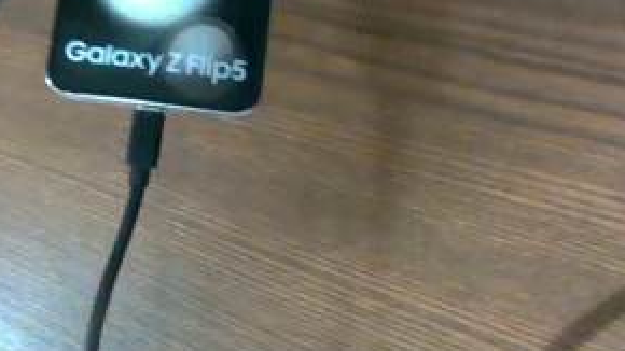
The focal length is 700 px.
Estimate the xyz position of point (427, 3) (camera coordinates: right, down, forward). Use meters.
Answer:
(0.041, -0.062, 0.258)

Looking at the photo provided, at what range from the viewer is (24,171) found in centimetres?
31.4

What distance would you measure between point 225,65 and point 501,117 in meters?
0.09

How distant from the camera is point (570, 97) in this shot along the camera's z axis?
0.23 meters

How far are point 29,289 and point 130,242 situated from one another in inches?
2.27

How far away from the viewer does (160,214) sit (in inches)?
11.10

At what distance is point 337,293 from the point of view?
248 mm

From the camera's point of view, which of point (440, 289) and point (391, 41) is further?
point (391, 41)

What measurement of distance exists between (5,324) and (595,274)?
237mm

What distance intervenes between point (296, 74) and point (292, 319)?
0.303 ft

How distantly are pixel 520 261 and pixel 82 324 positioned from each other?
0.17 meters

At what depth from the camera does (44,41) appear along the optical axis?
326 mm

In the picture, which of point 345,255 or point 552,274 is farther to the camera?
point 345,255

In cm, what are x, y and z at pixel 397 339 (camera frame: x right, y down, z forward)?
(2.7, 5.3, 23.8)

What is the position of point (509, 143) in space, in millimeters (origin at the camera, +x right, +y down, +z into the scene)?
(63, -11, 238)

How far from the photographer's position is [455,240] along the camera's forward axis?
0.24 metres

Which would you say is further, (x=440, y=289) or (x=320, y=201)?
(x=320, y=201)

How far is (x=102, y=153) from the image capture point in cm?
29.9

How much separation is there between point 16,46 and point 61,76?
0.14 m

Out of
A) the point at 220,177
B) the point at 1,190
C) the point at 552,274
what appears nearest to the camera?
the point at 552,274

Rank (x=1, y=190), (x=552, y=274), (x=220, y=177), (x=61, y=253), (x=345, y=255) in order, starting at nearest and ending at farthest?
1. (x=552, y=274)
2. (x=345, y=255)
3. (x=220, y=177)
4. (x=61, y=253)
5. (x=1, y=190)

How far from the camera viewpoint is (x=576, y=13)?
239 millimetres

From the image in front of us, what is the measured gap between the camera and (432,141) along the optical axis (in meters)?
0.25
